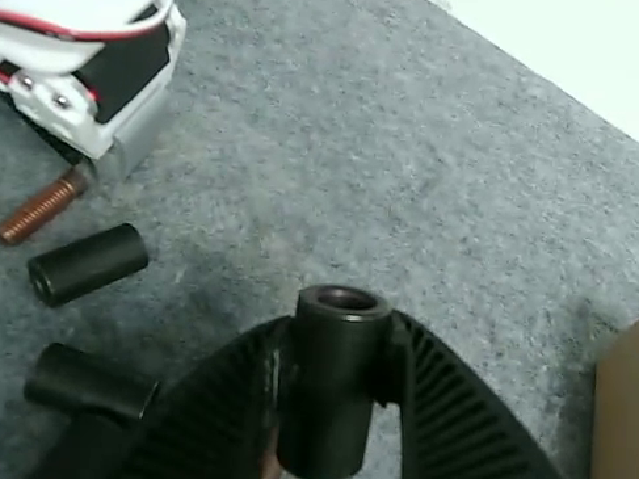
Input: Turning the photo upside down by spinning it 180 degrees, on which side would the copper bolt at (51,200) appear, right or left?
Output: right
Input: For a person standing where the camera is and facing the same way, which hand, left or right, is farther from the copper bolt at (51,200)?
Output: right
